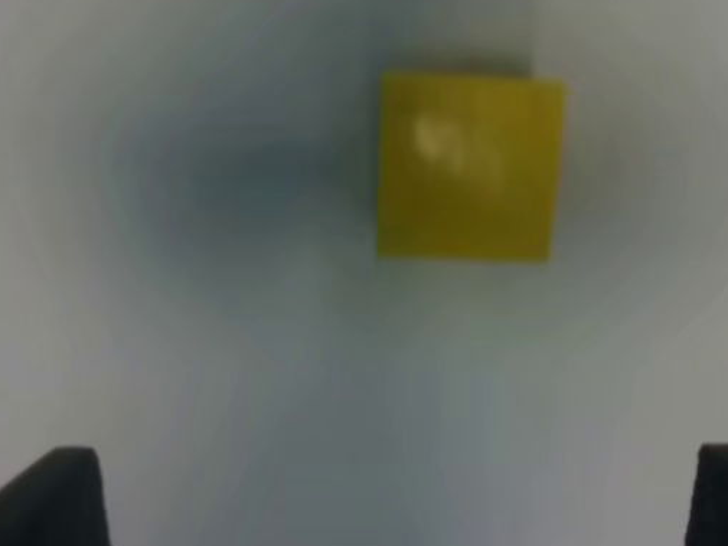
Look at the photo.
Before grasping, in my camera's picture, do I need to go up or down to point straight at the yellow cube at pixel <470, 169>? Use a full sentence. To point straight at the yellow cube at pixel <470, 169>, the robot's hand shifts in its camera picture up.
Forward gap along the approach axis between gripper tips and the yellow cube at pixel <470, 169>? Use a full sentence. The axial distance from the jaws to the yellow cube at pixel <470, 169> is 8.7cm.
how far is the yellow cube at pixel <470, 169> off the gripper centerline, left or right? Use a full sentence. Measured left/right from the fingertips, the yellow cube at pixel <470, 169> sits 1.6cm to the right.
